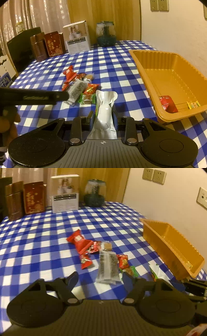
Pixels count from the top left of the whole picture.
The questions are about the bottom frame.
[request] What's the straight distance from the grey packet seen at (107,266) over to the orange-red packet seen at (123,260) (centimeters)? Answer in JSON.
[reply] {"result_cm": 4.8}
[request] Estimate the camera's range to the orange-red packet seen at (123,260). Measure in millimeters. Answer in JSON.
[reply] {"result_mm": 220}
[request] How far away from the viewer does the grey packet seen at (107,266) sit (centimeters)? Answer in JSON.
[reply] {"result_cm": 19.4}
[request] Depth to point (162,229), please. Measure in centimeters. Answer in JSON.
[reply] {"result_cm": 37.3}
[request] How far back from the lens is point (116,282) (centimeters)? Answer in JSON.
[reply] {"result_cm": 19.3}
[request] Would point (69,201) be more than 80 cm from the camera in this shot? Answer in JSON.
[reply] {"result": false}
